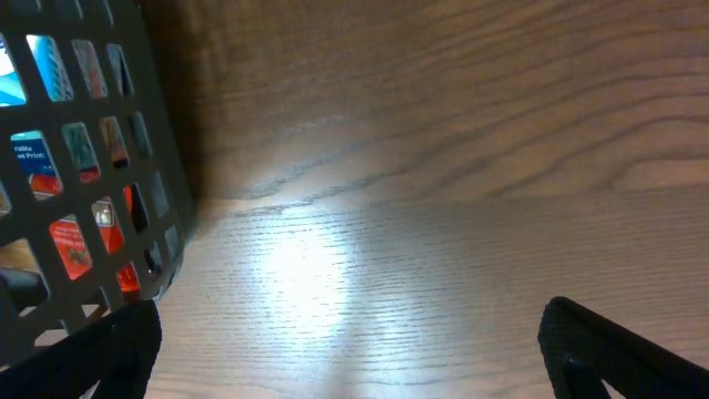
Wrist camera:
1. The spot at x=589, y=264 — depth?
Approx. 25.1 cm
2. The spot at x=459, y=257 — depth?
Approx. 26.2 cm
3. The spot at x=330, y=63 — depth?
Approx. 22.7 cm
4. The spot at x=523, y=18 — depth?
Approx. 20.5 cm
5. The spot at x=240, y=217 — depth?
Approx. 27.2 cm
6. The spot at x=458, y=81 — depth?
Approx. 22.1 cm
